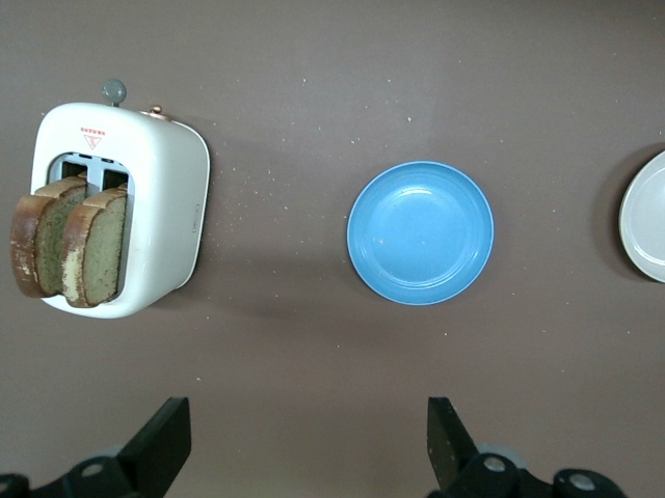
**Quick sanity check: is the bread slice located at (43, 212) closer than 50cm to the end effector tips?**
Yes.

**From what the wrist cam shows, up or down to be dead-on the blue plate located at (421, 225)?**
Up.

**left or right for the blue plate**
Right.

**How far forward must the end effector still travel before its fingertips come level with the blue plate?**
About 40.5cm.

